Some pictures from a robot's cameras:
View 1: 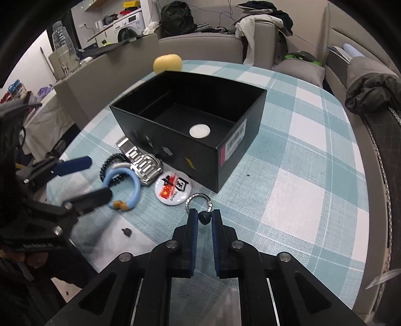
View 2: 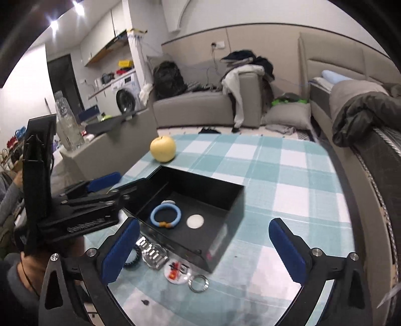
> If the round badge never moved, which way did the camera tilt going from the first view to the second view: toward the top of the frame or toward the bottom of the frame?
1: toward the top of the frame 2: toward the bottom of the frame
1: toward the top of the frame
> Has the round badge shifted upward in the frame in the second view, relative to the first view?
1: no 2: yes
1: no
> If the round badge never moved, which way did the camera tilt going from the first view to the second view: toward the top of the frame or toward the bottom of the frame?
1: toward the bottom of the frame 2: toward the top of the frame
2: toward the top of the frame
